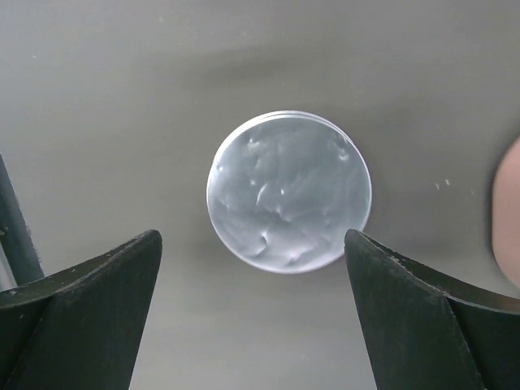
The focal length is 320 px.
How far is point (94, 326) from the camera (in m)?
0.09
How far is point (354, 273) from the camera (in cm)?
13.6
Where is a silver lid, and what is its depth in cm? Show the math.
Location: (289, 187)
Endpoints: (206, 192), (371, 192)
Span in pixels = 371 - 206 = 165 px
Actual span ≈ 8.5 cm
Distance from the camera = focal length · actual span / span in pixels = 320 · 8.5 / 165 = 16.5 cm
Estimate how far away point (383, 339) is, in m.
0.10
